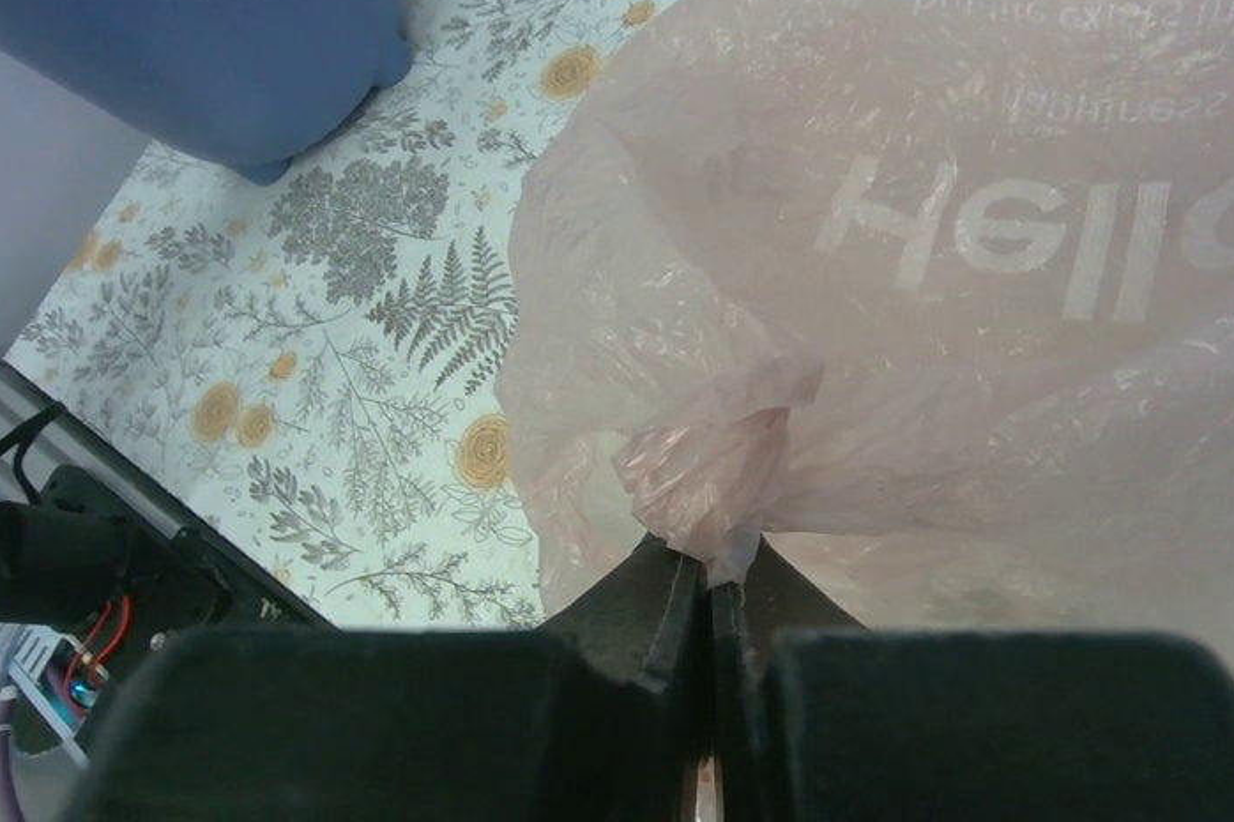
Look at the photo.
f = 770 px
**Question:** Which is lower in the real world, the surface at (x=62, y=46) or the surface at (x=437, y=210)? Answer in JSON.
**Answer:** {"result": "surface at (x=437, y=210)"}

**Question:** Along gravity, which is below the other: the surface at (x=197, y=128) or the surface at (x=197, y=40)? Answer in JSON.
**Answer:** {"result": "surface at (x=197, y=128)"}

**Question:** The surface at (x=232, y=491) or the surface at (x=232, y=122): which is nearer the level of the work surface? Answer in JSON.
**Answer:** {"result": "surface at (x=232, y=491)"}

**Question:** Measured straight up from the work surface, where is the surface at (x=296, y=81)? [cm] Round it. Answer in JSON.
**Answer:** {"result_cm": 4}

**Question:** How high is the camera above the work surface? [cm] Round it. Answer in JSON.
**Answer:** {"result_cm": 31}

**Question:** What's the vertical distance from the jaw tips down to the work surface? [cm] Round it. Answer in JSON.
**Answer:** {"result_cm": 17}

